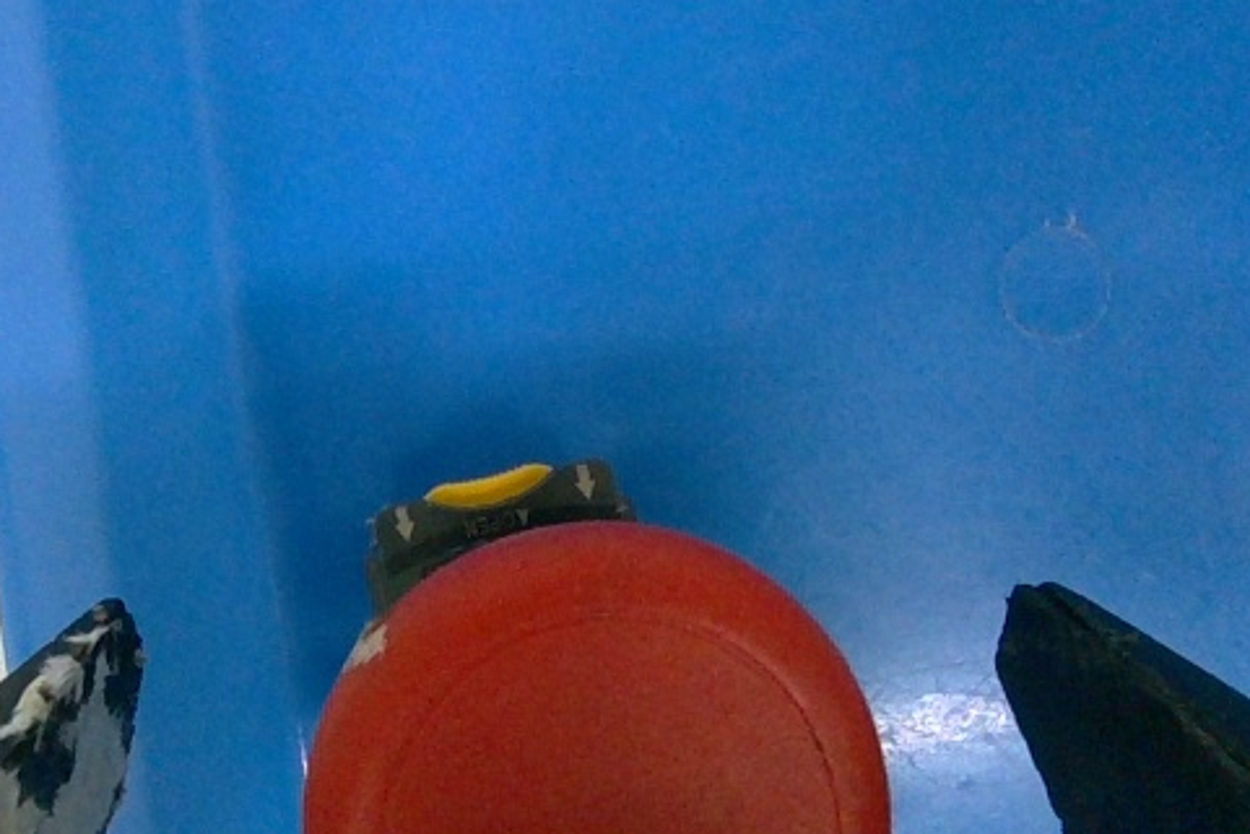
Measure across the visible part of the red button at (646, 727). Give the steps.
Actual span ≈ 4.0 cm
Edges: (320, 727), (874, 727)
Span in pixels = 874 - 320 = 554 px
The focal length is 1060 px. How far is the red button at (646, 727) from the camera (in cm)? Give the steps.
Depth = focal length * actual span / span in pixels = 1060 * 4.0 / 554 = 7.7 cm
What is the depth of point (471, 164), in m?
0.139
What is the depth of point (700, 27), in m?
0.143
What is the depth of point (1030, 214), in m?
0.144
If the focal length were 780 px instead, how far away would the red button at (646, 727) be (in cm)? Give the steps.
Depth = focal length * actual span / span in pixels = 780 * 4.0 / 554 = 5.6 cm
